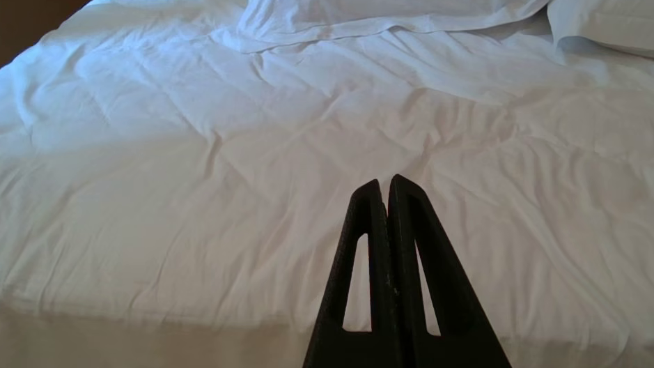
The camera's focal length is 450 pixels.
1. How far back from the lens is point x=166, y=284?
Approx. 20.3 in.
2. What depth would a depth sensor at the camera report for point x=69, y=302?
Approx. 20.7 in.
3. Which would the camera see as farther away: point x=310, y=10 or point x=515, y=178?
Point x=310, y=10.
4. Now find how far point x=310, y=10 is from point x=250, y=169.
Approx. 18.8 in.
5. From the viewpoint of this shot, is point x=616, y=252 under 9.6 in away?
Nope.
6. Give the depth of point x=250, y=169 relative to the camera.
Approx. 25.4 in.
7. How far is point x=336, y=118 from me, looking through this camera?
Approx. 28.9 in.
